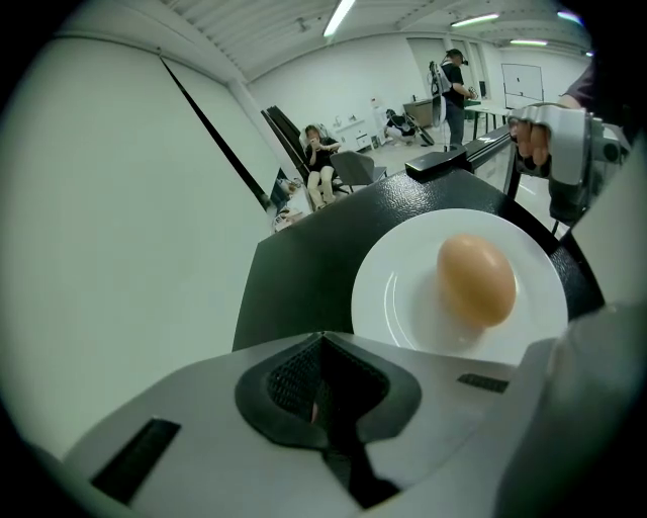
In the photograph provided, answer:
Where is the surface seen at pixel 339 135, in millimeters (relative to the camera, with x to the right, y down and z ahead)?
(403, -3039, 3177)

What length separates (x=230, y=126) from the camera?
119.9cm

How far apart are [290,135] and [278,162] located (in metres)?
0.641

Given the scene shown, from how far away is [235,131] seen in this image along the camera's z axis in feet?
4.158

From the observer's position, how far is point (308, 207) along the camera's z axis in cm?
207.1

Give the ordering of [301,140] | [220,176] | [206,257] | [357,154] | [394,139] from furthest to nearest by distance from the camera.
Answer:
[394,139]
[301,140]
[357,154]
[220,176]
[206,257]

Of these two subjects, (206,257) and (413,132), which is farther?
(413,132)

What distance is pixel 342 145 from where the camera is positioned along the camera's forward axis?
3.335 m

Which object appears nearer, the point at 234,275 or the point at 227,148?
the point at 234,275

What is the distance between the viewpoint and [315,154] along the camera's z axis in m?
2.074

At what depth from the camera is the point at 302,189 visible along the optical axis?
2.389 meters

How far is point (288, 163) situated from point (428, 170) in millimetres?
3360

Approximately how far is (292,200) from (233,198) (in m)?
1.420

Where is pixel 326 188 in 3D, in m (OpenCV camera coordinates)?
(0.045, -0.985, 2.070)

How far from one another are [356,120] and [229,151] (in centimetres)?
360.3

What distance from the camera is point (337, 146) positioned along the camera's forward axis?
1998 millimetres

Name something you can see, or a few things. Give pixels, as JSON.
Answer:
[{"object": "plate", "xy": [404, 305]}]

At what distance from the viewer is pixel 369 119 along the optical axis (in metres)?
3.027
